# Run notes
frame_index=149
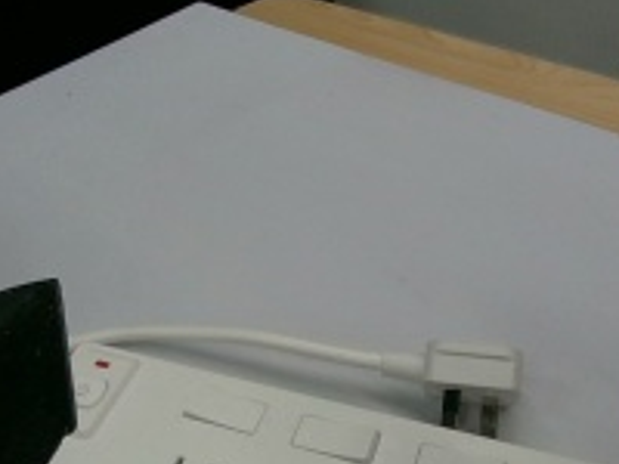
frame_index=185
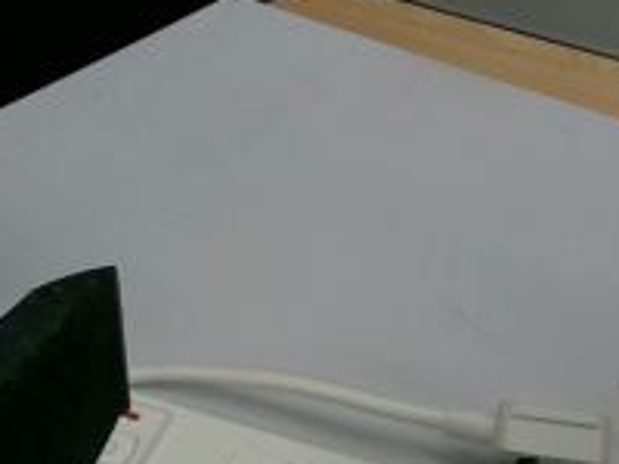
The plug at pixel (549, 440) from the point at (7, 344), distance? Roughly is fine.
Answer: 0.18 meters
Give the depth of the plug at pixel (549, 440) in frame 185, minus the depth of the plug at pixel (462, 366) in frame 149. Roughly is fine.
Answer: -0.03 meters
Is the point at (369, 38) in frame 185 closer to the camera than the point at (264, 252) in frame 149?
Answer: No
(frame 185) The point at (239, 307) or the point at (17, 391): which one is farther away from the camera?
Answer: The point at (239, 307)
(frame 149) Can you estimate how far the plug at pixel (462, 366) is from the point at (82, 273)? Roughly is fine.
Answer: 0.21 meters
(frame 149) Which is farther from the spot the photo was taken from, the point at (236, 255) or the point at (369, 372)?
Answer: The point at (236, 255)
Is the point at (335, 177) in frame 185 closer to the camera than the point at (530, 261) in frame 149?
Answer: No
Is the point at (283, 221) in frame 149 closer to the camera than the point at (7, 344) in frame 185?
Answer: No
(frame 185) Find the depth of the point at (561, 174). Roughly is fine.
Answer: 0.35 meters
